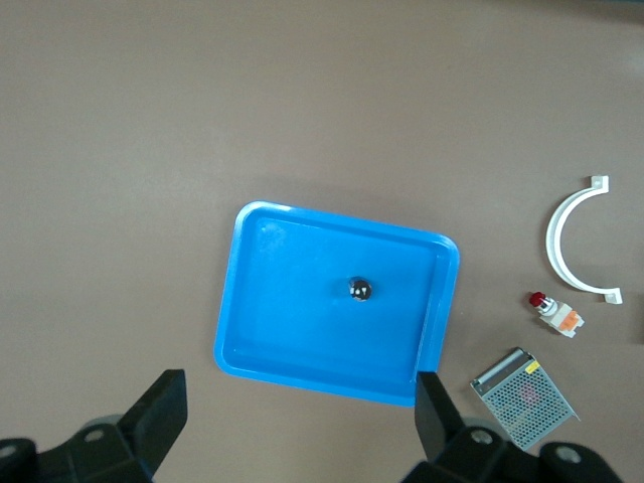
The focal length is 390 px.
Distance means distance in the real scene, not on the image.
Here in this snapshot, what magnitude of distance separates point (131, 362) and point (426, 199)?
0.524 m

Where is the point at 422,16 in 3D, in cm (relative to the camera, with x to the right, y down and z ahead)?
(14.7, -34.8, 58.7)

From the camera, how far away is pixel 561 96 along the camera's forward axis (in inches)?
23.47

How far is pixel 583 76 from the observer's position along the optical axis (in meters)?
0.596

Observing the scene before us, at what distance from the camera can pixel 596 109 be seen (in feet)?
1.962

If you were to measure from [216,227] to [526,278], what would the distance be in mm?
490

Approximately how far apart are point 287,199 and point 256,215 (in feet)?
0.177

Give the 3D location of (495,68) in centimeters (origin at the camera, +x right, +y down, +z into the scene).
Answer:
(26.1, -27.1, 59.3)

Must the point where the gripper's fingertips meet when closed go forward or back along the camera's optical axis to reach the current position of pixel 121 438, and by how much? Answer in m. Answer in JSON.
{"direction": "back", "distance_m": 0.060}

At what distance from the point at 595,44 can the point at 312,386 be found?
67.8cm

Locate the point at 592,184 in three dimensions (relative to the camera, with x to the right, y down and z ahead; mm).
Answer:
(414, -95, 599)

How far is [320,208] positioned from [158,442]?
0.491 meters

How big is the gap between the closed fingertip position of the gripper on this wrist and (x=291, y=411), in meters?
0.494

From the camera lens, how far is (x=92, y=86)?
0.583 meters

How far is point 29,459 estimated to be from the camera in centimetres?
9.8

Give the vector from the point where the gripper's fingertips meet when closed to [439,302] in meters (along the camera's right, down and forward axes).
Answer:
(0.181, 0.022, 0.420)

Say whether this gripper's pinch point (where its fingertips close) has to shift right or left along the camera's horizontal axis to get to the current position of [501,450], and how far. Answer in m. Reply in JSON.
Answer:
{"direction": "right", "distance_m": 0.056}

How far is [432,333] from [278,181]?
0.328 meters

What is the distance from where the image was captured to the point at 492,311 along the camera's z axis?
2.009ft

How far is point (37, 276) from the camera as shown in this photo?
0.596 metres

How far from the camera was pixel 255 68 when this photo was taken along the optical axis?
58.6 centimetres

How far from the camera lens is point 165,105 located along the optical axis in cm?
58.7
